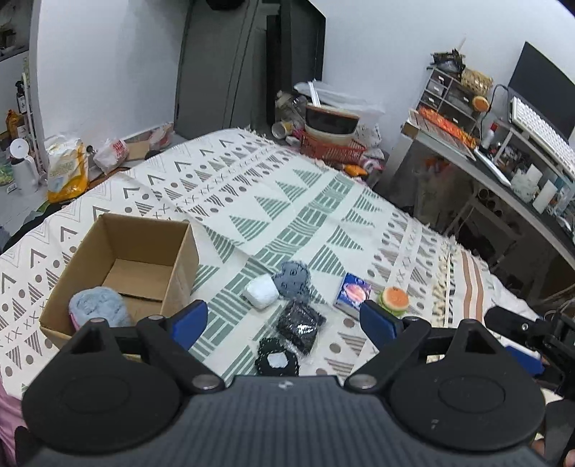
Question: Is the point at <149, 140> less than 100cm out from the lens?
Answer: No.

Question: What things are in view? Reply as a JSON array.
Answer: ["cardboard box", "patterned sheet", "grey-blue bundles", "white bundle", "black bundle", "dark grey bundle", "blue and white packet", "green and orange round item", "plastic bags", "cluttered shelf", "black gripper"]

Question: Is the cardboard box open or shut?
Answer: Open

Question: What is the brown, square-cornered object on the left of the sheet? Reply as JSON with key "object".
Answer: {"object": "cardboard box"}

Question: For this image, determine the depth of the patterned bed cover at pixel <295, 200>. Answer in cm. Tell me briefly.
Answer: Maybe 57.4cm.

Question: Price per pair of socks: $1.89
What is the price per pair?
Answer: $1.89

